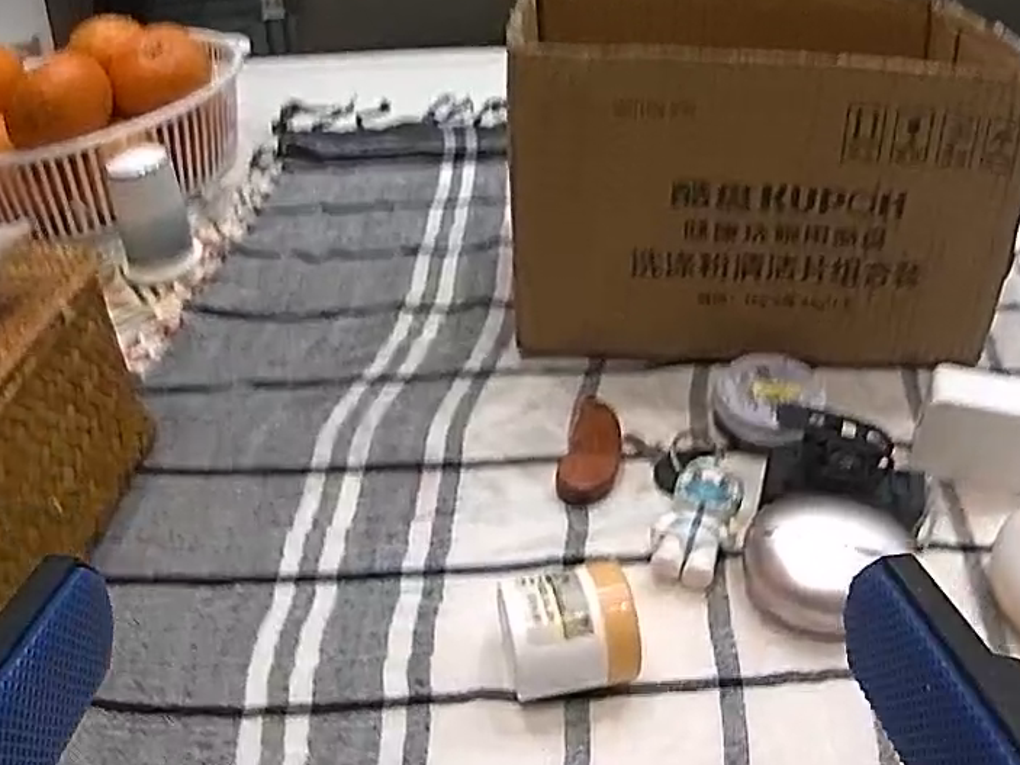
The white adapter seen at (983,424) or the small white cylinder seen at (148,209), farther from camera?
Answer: the small white cylinder
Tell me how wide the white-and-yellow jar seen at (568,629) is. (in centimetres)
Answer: 4.1 centimetres
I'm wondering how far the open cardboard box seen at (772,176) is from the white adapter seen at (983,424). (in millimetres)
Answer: 133 millimetres
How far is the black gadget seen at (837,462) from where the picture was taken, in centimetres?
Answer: 31.1 centimetres
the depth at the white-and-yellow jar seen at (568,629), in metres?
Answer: 0.253 metres
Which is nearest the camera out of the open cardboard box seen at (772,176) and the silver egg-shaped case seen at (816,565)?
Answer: the silver egg-shaped case
